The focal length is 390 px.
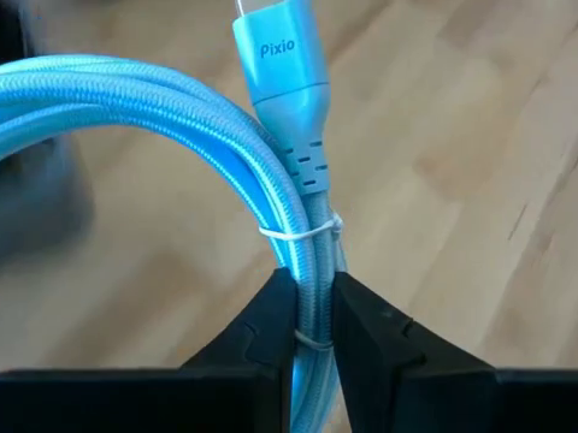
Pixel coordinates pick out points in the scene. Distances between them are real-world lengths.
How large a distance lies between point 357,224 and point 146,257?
11.9cm

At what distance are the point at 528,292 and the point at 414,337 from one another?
0.698 feet

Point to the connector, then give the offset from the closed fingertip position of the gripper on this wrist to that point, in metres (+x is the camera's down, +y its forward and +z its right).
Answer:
[279,60], offset (-0.056, -0.019, -0.009)

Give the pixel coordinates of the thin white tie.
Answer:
(307, 235)

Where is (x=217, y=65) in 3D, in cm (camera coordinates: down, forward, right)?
(-9.6, 24.7, -4.6)

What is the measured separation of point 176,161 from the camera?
0.721ft

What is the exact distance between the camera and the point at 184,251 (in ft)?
0.669

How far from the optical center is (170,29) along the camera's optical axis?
0.815 feet

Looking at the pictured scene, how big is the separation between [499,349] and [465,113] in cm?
15.8

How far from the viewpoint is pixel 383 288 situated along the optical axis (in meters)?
0.221

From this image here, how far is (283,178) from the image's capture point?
91 millimetres

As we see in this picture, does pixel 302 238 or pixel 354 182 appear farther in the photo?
pixel 354 182

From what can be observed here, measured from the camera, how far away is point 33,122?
0.288 feet

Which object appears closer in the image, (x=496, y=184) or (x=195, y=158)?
(x=195, y=158)

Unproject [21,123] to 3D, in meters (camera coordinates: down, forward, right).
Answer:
(-0.022, 0.088, -0.062)

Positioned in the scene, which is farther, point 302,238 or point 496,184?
point 496,184

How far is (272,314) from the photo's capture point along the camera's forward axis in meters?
0.078

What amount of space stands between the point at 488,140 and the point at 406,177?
0.244ft

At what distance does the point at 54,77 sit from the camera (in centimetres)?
8.0
